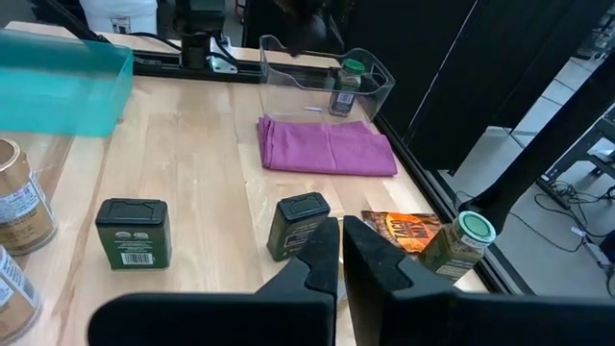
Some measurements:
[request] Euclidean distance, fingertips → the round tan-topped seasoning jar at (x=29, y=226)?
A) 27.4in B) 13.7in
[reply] B)
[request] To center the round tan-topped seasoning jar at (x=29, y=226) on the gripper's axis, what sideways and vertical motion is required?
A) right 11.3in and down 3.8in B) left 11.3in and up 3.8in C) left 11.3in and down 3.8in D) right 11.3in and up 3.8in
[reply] C)
